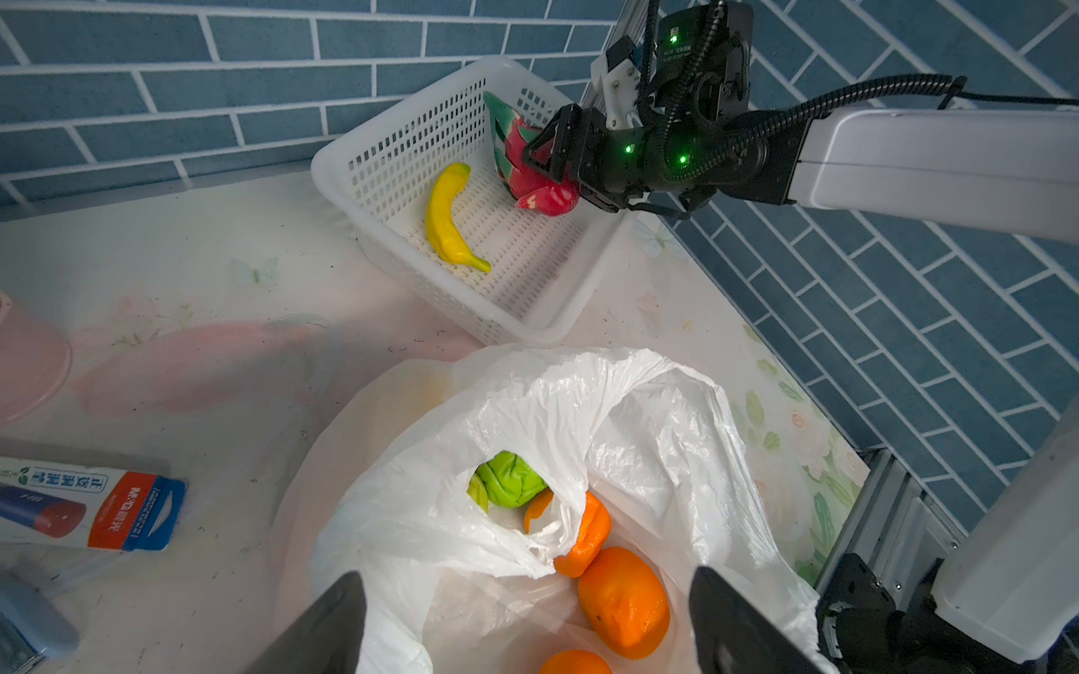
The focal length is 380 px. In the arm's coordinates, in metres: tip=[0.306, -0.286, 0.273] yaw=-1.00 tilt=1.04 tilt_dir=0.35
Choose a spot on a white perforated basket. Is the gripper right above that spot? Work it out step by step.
White perforated basket: pixel (373, 156)
Going straight down, the gripper lands at: (415, 591)
Offset right in the picture ~ -0.102 m
Offset up in the picture ~ 0.352 m
Picture right, in the arm's axes = (cos(yaw), sin(yaw)) = (cos(-1.00), sin(-1.00)) = (0.540, -0.841)
Picture up, in the arm's axes = (-sin(yaw), cos(yaw)) = (0.841, 0.540)
Move = offset right * picture right + offset up * picture up = -0.102 * (0.540, -0.841) + 0.352 * (0.841, 0.540) = (0.241, 0.276) m
Goal = tip + move = (0.306, -0.286) + (0.241, 0.276) = (0.547, -0.010) m
Distance to move = sqrt(0.241**2 + 0.276**2) = 0.366 m
Lined up (within 0.02 m)? 0.366 >= 0.02, so no
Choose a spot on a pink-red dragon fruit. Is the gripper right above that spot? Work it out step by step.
Pink-red dragon fruit: pixel (526, 175)
Going straight down, the gripper lands at: (415, 591)
Offset right in the picture ~ 0.052 m
Offset up in the picture ~ 0.367 m
Picture right, in the arm's axes = (cos(yaw), sin(yaw)) = (cos(-1.00), sin(-1.00)) = (0.540, -0.841)
Picture up, in the arm's axes = (-sin(yaw), cos(yaw)) = (0.841, 0.540)
Move = offset right * picture right + offset up * picture up = 0.052 * (0.540, -0.841) + 0.367 * (0.841, 0.540) = (0.337, 0.154) m
Goal = tip + move = (0.306, -0.286) + (0.337, 0.154) = (0.643, -0.132) m
Distance to move = sqrt(0.337**2 + 0.154**2) = 0.371 m
Lined up (within 0.02 m)? 0.371 >= 0.02, so no
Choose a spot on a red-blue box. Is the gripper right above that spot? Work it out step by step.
Red-blue box: pixel (116, 513)
Going straight down, the gripper lands at: (415, 591)
Offset right in the picture ~ -0.209 m
Offset up in the picture ~ 0.044 m
Picture right, in the arm's axes = (cos(yaw), sin(yaw)) = (cos(-1.00), sin(-1.00)) = (0.540, -0.841)
Picture up, in the arm's axes = (-sin(yaw), cos(yaw)) = (0.841, 0.540)
Move = offset right * picture right + offset up * picture up = -0.209 * (0.540, -0.841) + 0.044 * (0.841, 0.540) = (-0.076, 0.200) m
Goal = tip + move = (0.306, -0.286) + (-0.076, 0.200) = (0.230, -0.086) m
Distance to move = sqrt((-0.076)**2 + 0.200**2) = 0.214 m
Lined up (within 0.02 m)? 0.214 >= 0.02, so no
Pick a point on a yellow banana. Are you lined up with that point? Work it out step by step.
Yellow banana: pixel (447, 221)
Going straight down, the gripper lands at: (415, 591)
Offset right in the picture ~ -0.020 m, ignoring height (the point only appears right of the landing spot because of the viewpoint)
Offset up in the picture ~ 0.346 m
Picture right, in the arm's axes = (cos(yaw), sin(yaw)) = (cos(-1.00), sin(-1.00)) = (0.540, -0.841)
Picture up, in the arm's axes = (-sin(yaw), cos(yaw)) = (0.841, 0.540)
Move = offset right * picture right + offset up * picture up = -0.020 * (0.540, -0.841) + 0.346 * (0.841, 0.540) = (0.280, 0.204) m
Goal = tip + move = (0.306, -0.286) + (0.280, 0.204) = (0.586, -0.082) m
Distance to move = sqrt(0.280**2 + 0.204**2) = 0.346 m
Lined up (within 0.02 m)? 0.346 >= 0.02, so no
